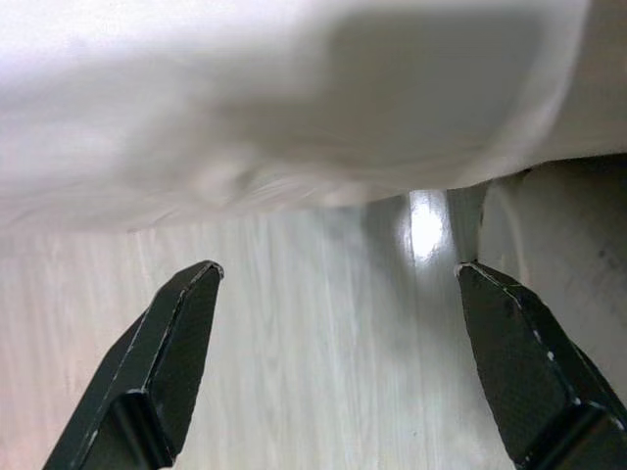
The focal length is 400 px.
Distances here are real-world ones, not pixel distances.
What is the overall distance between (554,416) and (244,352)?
1.837ft

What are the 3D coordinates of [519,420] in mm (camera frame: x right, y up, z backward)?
(40, -37, -78)

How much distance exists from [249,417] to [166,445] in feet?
1.91

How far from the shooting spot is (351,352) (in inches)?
21.74

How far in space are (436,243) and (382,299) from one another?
10.3cm

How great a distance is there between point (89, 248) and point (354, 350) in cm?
45.6

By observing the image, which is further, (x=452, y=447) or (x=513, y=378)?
(x=452, y=447)

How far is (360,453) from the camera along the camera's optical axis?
56.5 cm

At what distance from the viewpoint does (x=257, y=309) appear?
57.7 centimetres

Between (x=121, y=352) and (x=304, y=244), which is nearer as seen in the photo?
(x=121, y=352)

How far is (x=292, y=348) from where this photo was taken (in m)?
0.57

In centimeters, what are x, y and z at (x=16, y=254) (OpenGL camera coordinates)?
(-52.9, -3.7, -69.9)

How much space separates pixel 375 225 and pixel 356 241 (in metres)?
0.03

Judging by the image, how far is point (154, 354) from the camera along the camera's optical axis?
7.1 centimetres

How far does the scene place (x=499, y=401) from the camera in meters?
0.09

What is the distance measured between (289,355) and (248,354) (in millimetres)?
63

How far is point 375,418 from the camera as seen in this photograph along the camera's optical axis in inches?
21.83

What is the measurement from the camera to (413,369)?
536mm

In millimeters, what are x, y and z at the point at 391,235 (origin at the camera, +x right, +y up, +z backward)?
(99, -3, -528)

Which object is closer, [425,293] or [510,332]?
[510,332]

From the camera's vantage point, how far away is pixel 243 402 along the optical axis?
59.9 centimetres
